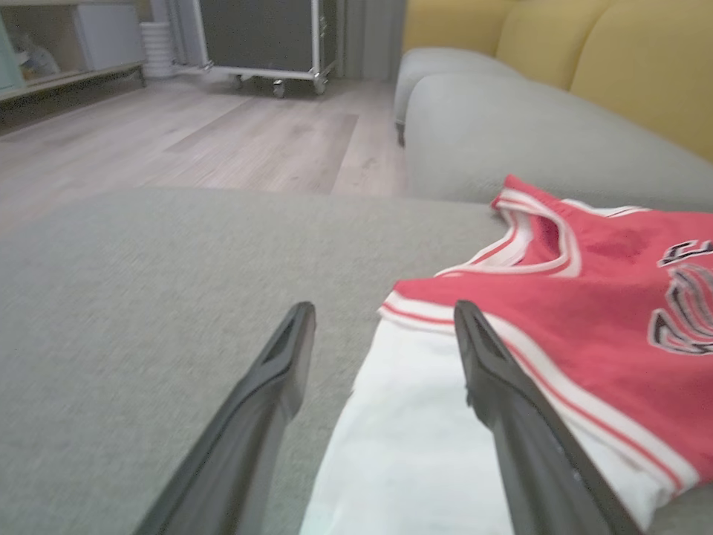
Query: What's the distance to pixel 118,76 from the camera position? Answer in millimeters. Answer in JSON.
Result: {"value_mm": 2673}
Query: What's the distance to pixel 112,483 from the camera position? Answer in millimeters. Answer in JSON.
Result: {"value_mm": 137}
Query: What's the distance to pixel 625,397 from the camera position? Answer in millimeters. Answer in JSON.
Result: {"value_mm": 148}
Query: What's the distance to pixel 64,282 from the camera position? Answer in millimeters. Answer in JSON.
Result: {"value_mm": 246}
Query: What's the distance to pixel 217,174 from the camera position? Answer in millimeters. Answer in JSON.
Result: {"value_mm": 1366}
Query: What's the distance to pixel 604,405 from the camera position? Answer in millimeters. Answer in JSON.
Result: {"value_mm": 148}
